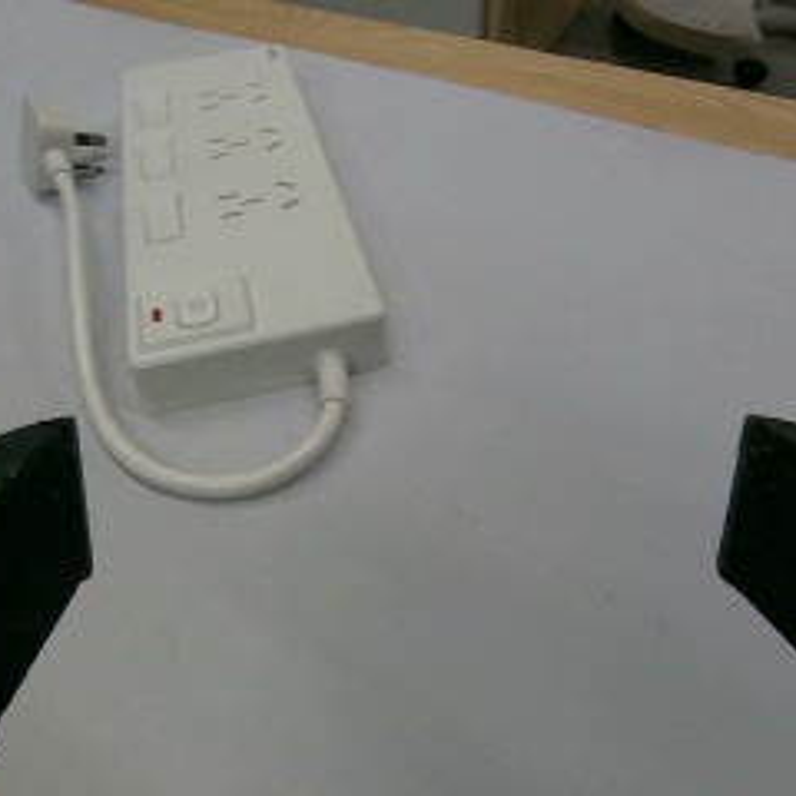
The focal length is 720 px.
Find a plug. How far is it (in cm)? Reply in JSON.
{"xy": [48, 124], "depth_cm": 31.6}
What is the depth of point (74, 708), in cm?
18.4
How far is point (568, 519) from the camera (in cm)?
20.9
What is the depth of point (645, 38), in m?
1.685
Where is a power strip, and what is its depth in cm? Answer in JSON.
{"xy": [247, 276], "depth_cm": 25.3}
